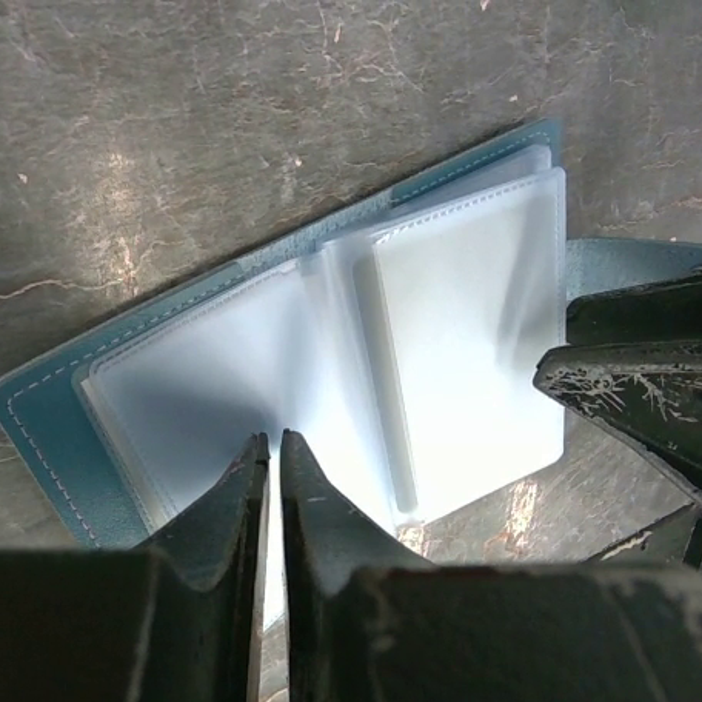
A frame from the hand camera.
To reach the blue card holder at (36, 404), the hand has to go left.
